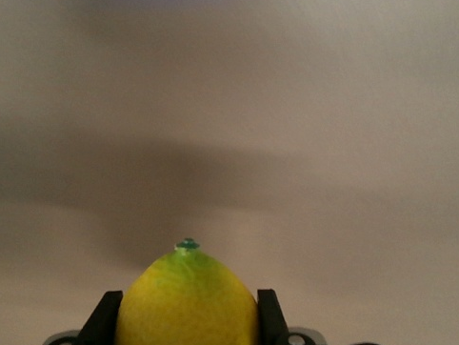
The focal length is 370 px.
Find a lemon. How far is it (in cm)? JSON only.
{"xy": [188, 323], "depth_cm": 11.7}
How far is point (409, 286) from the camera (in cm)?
25.4
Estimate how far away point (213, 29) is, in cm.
18.7
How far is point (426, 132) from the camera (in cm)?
20.3
